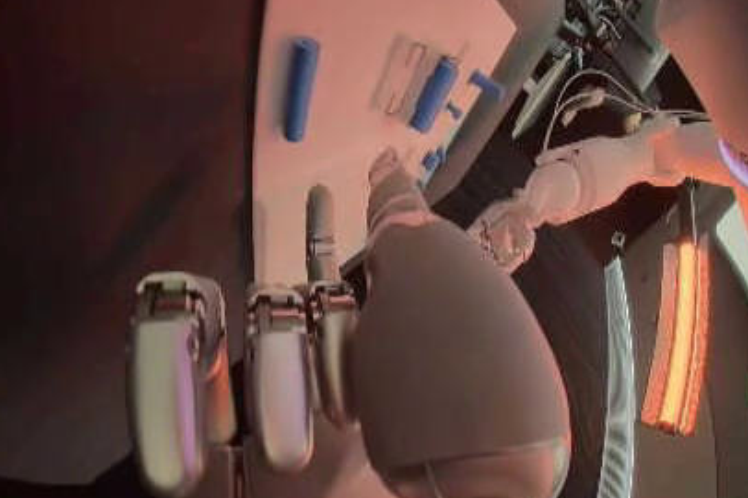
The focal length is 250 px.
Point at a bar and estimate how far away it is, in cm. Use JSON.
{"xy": [304, 89], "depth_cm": 11.8}
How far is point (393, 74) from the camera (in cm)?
17.8
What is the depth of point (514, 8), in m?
0.236
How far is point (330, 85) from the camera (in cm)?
15.1
